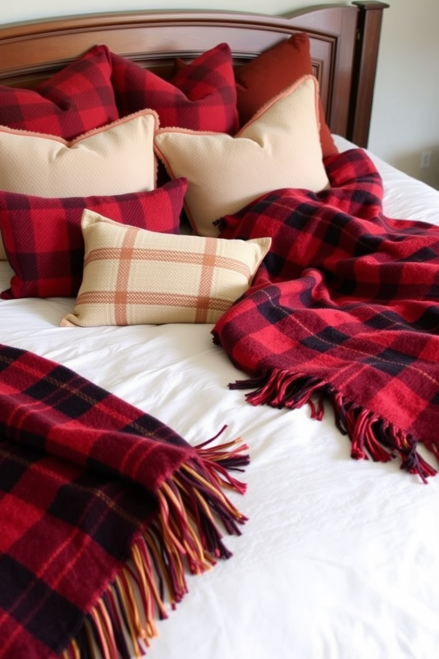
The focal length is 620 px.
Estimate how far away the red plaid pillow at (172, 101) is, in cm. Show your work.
Endpoints: (114, 88), (236, 88)
Actual size ≈ 33.8 cm
Size in the image = 236 - 114 = 122 px
Depth = focal length × actual size / size in the image = 620 × 33.8 / 122 = 171.8 cm
